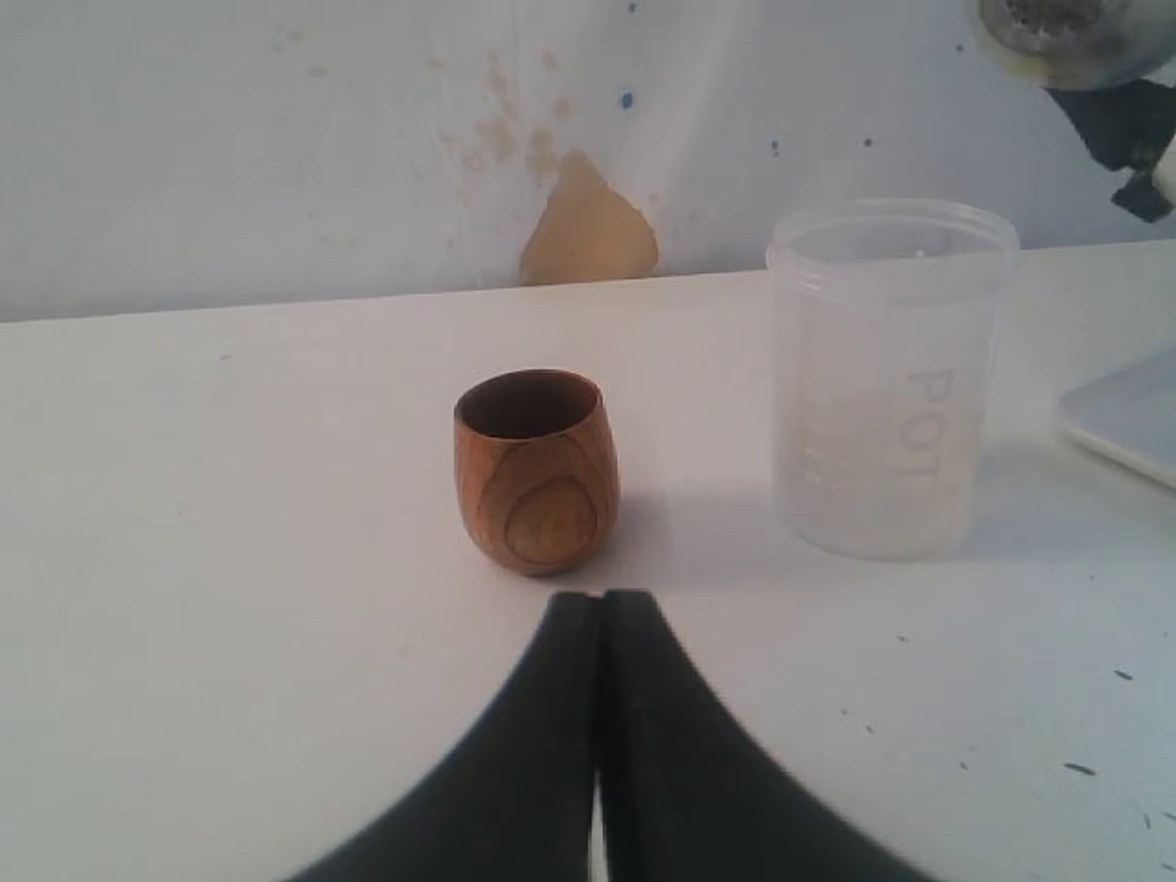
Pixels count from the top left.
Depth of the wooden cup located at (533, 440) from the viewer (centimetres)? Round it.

37 centimetres

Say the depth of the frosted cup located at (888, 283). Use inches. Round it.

14 inches

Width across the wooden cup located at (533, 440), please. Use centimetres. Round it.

7 centimetres

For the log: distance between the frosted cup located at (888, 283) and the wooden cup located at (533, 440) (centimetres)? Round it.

15 centimetres

